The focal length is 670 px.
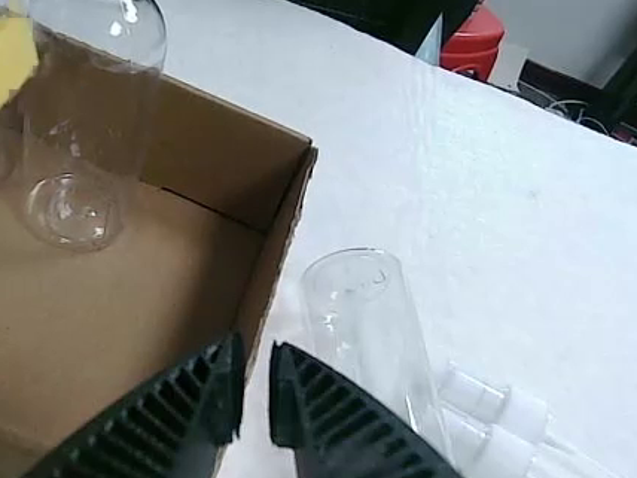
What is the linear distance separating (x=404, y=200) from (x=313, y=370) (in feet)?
0.728

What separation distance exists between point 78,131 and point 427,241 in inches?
6.98

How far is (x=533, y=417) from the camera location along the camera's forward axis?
0.819 feet

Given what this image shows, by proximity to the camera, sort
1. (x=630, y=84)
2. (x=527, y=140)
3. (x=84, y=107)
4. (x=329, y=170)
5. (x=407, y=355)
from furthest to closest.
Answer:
(x=630, y=84) > (x=527, y=140) > (x=329, y=170) > (x=407, y=355) > (x=84, y=107)

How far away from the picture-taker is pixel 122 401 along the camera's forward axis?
11.2cm

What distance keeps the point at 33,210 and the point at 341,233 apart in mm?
134

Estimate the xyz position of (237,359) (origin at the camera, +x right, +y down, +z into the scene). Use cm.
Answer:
(-1.7, 2.5, 13.7)

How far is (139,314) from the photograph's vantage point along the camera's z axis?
0.764 ft

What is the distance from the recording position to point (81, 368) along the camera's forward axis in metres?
0.212

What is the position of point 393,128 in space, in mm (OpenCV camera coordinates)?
(42, -62, 381)

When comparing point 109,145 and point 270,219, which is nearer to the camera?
point 109,145

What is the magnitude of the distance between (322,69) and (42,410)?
10.36 inches

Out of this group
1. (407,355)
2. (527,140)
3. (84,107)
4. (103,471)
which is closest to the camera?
(103,471)

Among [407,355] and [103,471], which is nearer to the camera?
[103,471]

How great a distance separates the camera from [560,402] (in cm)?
28.7

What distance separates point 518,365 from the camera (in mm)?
293

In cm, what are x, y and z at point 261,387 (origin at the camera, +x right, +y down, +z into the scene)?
(-2.1, 5.4, 23.9)

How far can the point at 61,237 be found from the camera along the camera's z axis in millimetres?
240

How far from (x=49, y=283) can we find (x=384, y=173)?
0.184 m

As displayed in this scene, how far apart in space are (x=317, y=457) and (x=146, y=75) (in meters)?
0.141

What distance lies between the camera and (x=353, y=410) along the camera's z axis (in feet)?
0.374

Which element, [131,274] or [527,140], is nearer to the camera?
[131,274]

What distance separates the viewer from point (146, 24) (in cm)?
19.3
